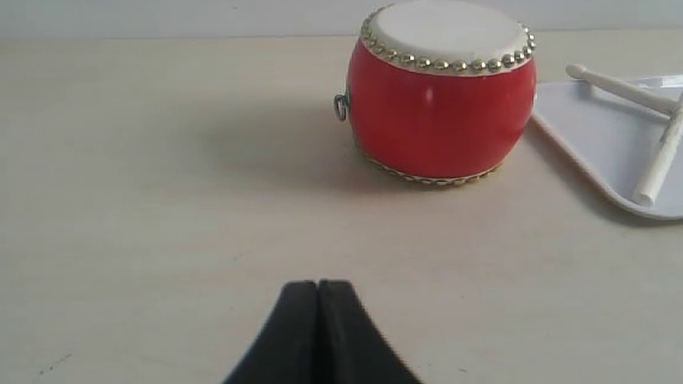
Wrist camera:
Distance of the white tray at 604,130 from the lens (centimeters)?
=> 50.3
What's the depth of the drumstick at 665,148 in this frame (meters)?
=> 0.453
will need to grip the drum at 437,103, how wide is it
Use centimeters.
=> 13.4
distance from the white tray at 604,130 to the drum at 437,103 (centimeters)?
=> 20.2
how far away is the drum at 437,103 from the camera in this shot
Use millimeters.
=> 388
